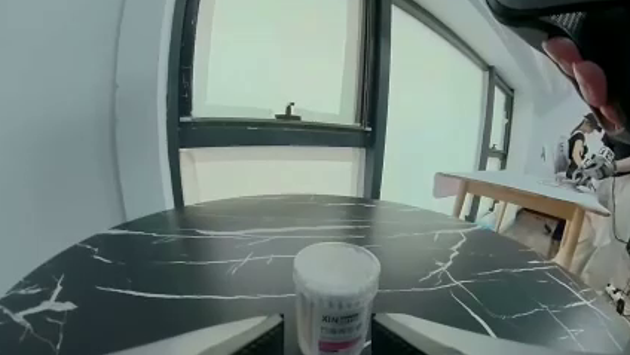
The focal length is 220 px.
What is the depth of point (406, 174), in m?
1.416
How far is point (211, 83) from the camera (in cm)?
71.5
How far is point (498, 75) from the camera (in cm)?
191.5
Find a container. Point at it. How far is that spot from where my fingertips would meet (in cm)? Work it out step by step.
Where the fingertips would meet: pixel (342, 310), depth ~ 11.0 cm
Container: pixel (336, 305), depth ~ 12.0 cm
Ahead = object depth - fingertip depth = 12.0 - 11.0 = 1.0 cm
Right of the fingertips ~ -0.2 cm
Down from the fingertips ~ 0.2 cm
Total distance = sqrt(ahead**2 + right**2 + down**2) = sqrt(1.0**2 + (-0.2)**2 + 0.2**2) = 1.0 cm
